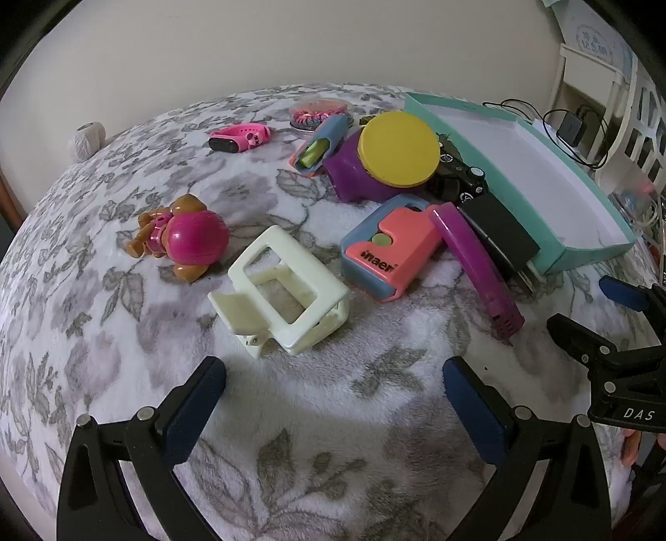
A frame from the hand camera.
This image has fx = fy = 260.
Question: Distance to the pink watch at pixel (239, 137) exceeds distance to the spot at pixel (258, 413) by how much, in m?
Answer: 0.113 m

Question: Now determine: the spot at pixel (383, 419) or the round yellow cap at pixel (398, 150), which is farther from the camera?
Answer: The round yellow cap at pixel (398, 150)

Question: What's the distance from my viewpoint to the spot at pixel (383, 276), in m?
Answer: 0.111 m

Question: What's the distance to the cream plastic clip at pixel (283, 287) from the camera position, in m?
Answer: 0.133 m

Question: Is the spot at pixel (120, 289) in excess of 0.3 m from the lens? Write 1 for yes and 0 for no.
Answer: 0

Question: Okay, the spot at pixel (295, 489) versus the coral-and-blue case at pixel (389, 250): which one's closer to the camera?
Answer: The spot at pixel (295, 489)

